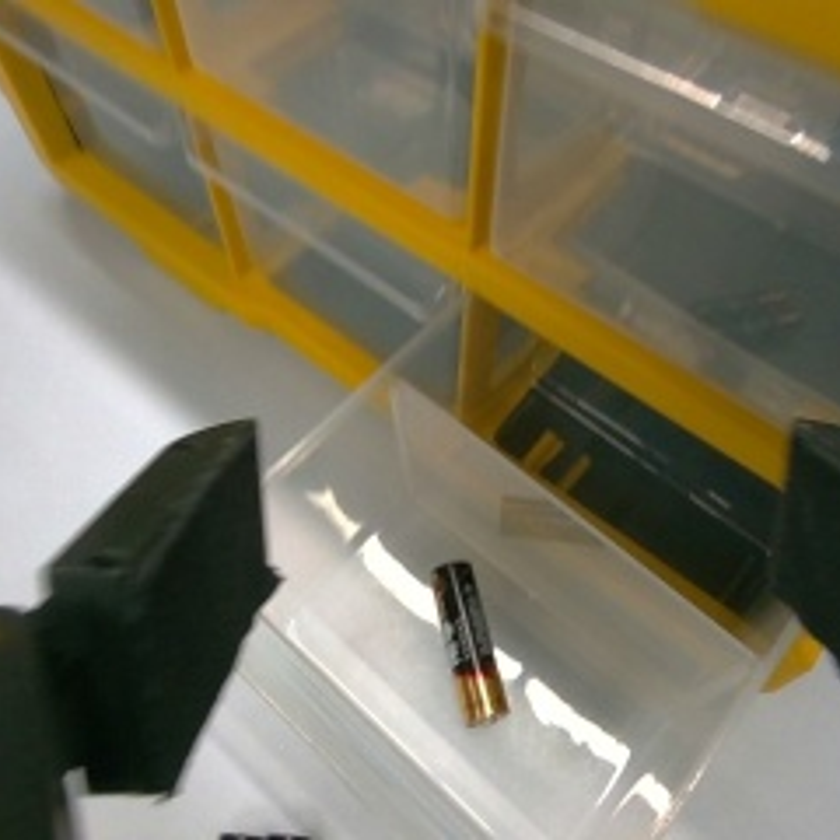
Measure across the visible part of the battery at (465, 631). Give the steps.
True size ≈ 5.4 cm
Edge pixels: (448, 563), (488, 723)
Apparent size = √((488 − 448)² + (723 − 563)²) = 165 px
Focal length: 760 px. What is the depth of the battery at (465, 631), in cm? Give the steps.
Distance = focal length × true size ÷ apparent size = 760 × 5.4 ÷ 165 = 24.9 cm
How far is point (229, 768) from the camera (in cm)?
24.4
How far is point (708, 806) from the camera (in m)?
0.241
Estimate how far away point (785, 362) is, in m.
0.161
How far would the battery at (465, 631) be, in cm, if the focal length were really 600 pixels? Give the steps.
Distance = focal length × true size ÷ apparent size = 600 × 5.4 ÷ 165 = 19.6 cm
